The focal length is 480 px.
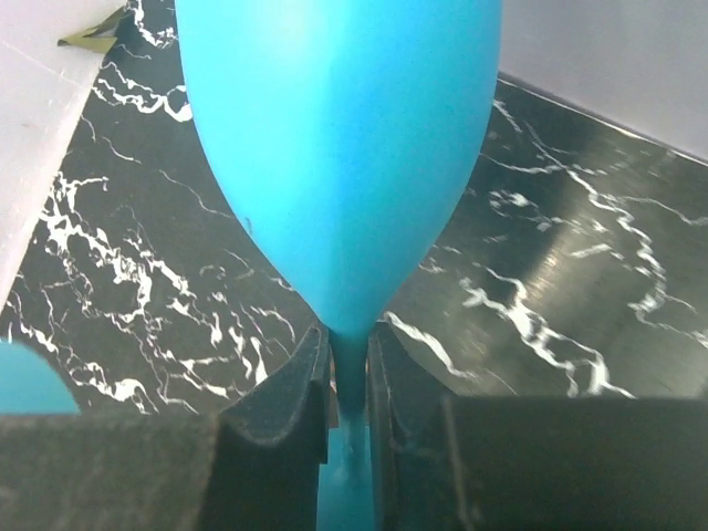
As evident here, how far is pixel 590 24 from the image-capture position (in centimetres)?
24.5

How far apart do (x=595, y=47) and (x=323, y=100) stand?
0.709 ft

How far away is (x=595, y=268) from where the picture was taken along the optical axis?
9.41 inches

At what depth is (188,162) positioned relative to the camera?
0.360 meters

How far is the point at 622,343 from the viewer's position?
0.232 m

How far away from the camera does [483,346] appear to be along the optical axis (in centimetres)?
26.0

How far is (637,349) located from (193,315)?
282 mm

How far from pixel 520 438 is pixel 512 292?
0.762 ft

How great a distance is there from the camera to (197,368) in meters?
0.345

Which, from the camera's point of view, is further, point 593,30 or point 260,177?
point 593,30

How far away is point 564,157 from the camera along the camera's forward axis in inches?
9.76

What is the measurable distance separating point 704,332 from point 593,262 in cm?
5.7

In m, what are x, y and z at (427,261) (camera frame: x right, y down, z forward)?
(0.042, -0.002, 0.277)

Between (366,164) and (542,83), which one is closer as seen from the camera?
(366,164)

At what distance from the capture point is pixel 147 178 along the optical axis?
1.236 feet

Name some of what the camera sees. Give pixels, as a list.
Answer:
- blue wine glass (342, 145)

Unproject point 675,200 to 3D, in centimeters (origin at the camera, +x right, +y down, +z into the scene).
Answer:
(15.3, -3.1, 22.6)

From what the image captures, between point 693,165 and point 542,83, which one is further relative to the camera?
point 542,83
